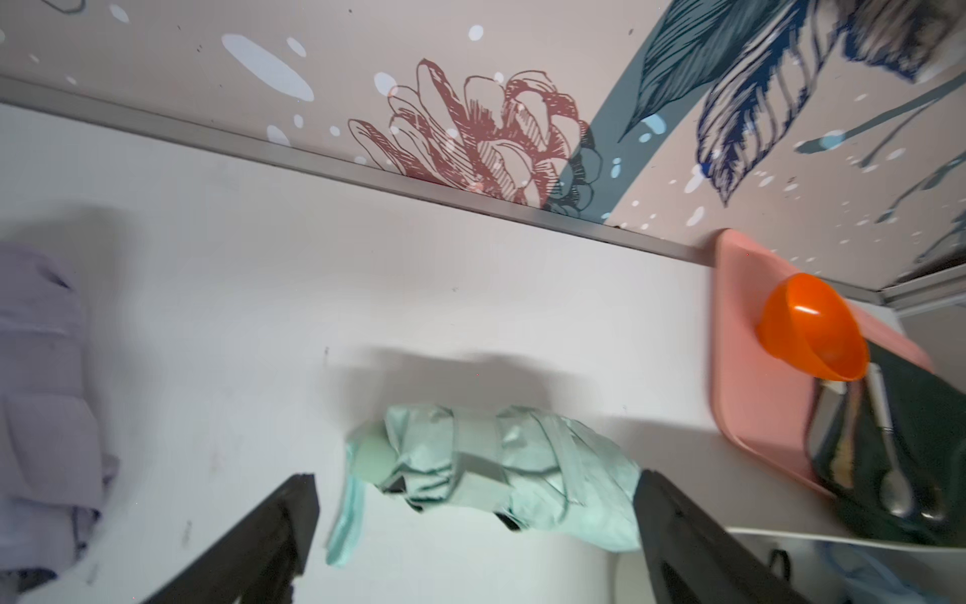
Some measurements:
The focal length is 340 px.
1. How far off are the gripper fingertips from the tray at x=762, y=399? Measure in inches. Reply in plain English.
The tray at x=762, y=399 is located 16.7 inches from the end effector's fingertips.
